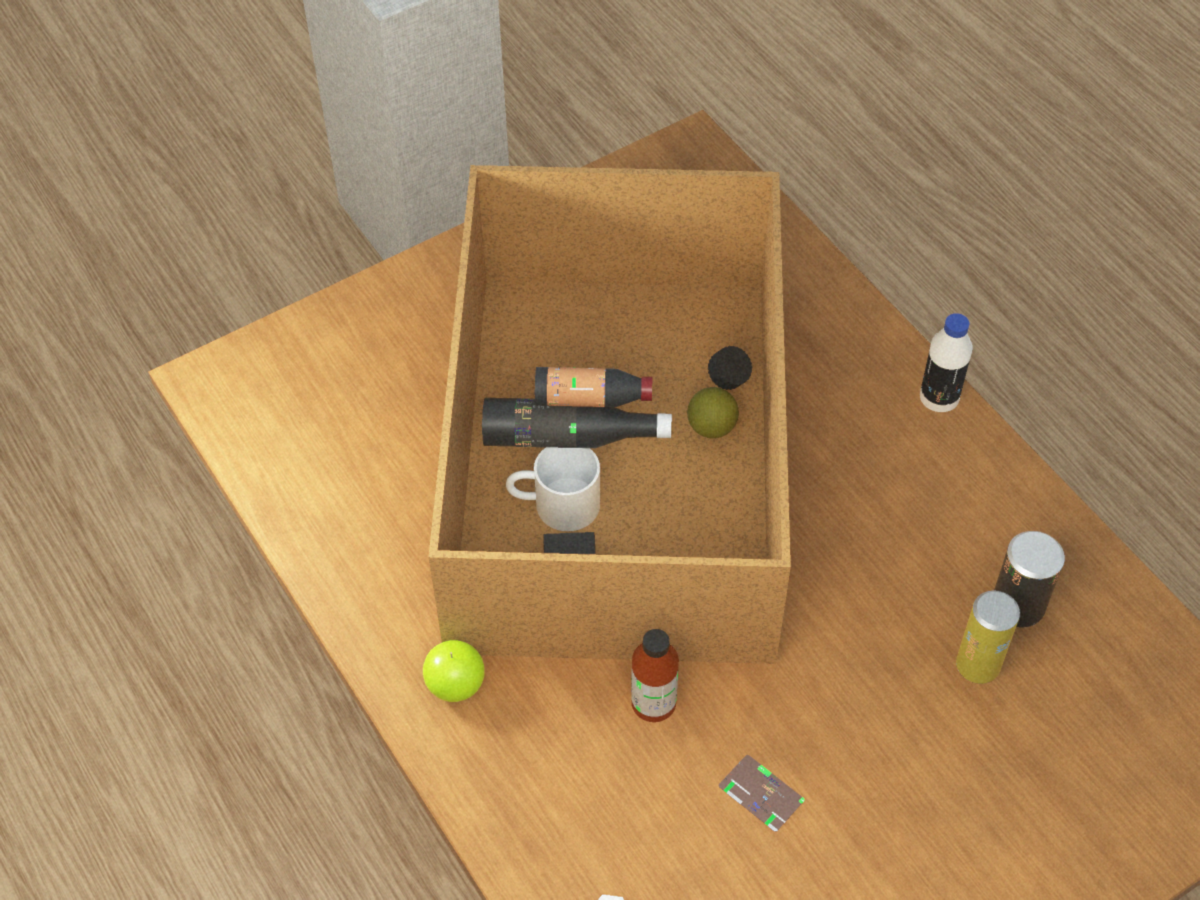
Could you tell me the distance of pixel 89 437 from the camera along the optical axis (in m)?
3.423

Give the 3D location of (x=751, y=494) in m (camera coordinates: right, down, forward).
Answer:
(0.193, 0.057, 2.320)

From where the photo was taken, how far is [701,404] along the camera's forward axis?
2.327 metres

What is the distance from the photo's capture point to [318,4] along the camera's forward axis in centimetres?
325.8

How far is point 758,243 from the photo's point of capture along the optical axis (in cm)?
244.9

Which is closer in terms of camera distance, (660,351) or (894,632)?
(894,632)

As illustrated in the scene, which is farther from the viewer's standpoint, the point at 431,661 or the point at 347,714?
the point at 347,714

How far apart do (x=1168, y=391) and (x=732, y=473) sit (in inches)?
57.54

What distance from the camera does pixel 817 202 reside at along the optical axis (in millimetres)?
3760

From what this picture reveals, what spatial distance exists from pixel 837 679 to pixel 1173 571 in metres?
1.300

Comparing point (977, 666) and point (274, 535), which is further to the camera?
point (274, 535)

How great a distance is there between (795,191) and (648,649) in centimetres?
194.2

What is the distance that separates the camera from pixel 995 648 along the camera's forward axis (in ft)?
6.855

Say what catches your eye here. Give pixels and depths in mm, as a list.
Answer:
- card (761,793): 2083 mm
- ball (713,412): 2321 mm

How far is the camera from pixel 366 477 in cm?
234.3

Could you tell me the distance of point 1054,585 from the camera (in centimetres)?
214.6

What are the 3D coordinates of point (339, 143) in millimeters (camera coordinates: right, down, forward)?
(-510, -600, 3557)

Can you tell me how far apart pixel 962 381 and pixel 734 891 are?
2.444 feet
